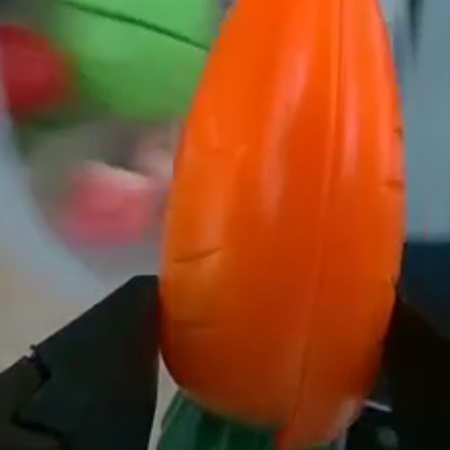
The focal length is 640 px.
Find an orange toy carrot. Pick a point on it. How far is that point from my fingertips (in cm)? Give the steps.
Where the fingertips would meet: pixel (268, 304), depth ~ 11.0 cm
Orange toy carrot: pixel (278, 187), depth ~ 8.5 cm
Forward = object depth - fingertip depth = 8.5 - 11.0 = -2.5 cm
Right of the fingertips ~ -0.1 cm
Down from the fingertips ~ -2.0 cm
Total distance = sqrt(forward**2 + right**2 + down**2) = sqrt((-2.5)**2 + (-0.1)**2 + (-2.0)**2) = 3.2 cm
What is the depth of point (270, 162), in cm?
8.5
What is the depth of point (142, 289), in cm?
9.8
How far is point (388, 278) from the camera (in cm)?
9.1
